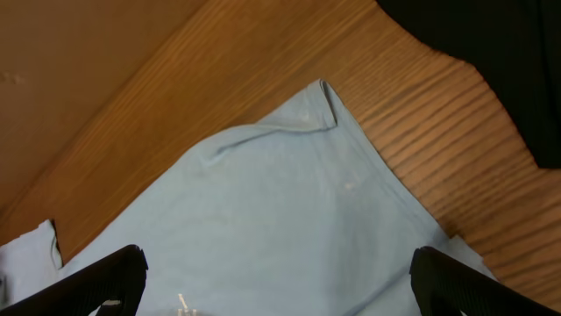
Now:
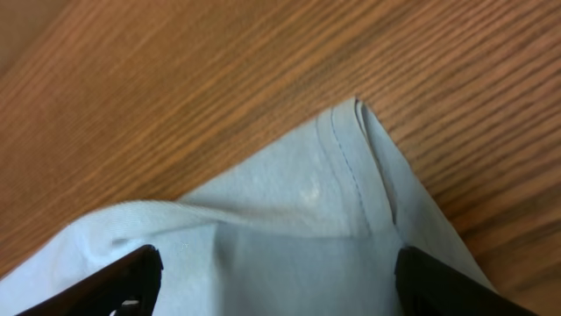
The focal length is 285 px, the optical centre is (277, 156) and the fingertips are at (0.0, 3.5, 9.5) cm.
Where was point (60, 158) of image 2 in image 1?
[174, 121]
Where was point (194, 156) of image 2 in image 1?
[248, 111]
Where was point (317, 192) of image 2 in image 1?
[308, 115]
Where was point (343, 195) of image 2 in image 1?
[317, 116]
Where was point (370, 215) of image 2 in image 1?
[327, 121]
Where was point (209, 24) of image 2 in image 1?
[251, 49]
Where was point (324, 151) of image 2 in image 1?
[309, 100]
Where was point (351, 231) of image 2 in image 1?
[321, 128]
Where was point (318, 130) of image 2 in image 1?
[306, 92]
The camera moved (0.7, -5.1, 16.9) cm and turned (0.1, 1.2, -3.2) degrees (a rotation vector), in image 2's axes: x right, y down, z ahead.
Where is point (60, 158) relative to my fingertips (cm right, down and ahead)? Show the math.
Same point in image 1: (174, 121)
Lens distortion: small
With the camera's turn undone = (174, 121) rotated by (-0.1, -1.2, 3.2) degrees = (169, 115)
Parallax in x = 169 - 60 = 109 px
Pixels from centre = 169 - 277 = -108 px
Depth = (focal length * move right - pixels from centre * move ahead) / parallax = (285 * 0.7 - (-108) * 16.9) / 109 = (199.5 - (-1825.2)) / 109 = 2024.7 / 109 = 18.6 cm
Right of the camera ≈ -14.4 cm
Down from the camera ≈ 0.1 cm
Offset = (right, down, depth) - fingertips = (-14.4, 0.1, 18.6) - (0.0, 3.5, 9.5) = (-14.4, -3.4, 9.1) cm
If I closed now, would that point be between the fingertips? no
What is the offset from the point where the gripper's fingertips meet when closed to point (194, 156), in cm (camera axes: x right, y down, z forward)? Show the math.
Same point in image 1: (248, 111)
Lens distortion: small
With the camera's turn undone = (248, 111) rotated by (-0.1, -1.2, 3.2) degrees = (245, 110)
Parallax in x = 245 - 194 = 51 px
Pixels from centre = 245 - 277 = -32 px
Depth = (focal length * move right - pixels from centre * move ahead) / parallax = (285 * 0.7 - (-32) * 16.9) / 51 = (199.5 - (-540.8)) / 51 = 740.3 / 51 = 14.5 cm
Right of the camera = (x - centre x) * depth / focal length = (194 - 277) * 14.5 / 285 = -4.2 cm
Down from the camera = (y - centre y) * depth / focal length = (156 - 156) * 14.5 / 285 = 0.0 cm
Offset = (right, down, depth) - fingertips = (-4.2, 0.0, 14.5) - (0.0, 3.5, 9.5) = (-4.2, -3.5, 5.0) cm
If I closed now, would that point be between the fingertips? no
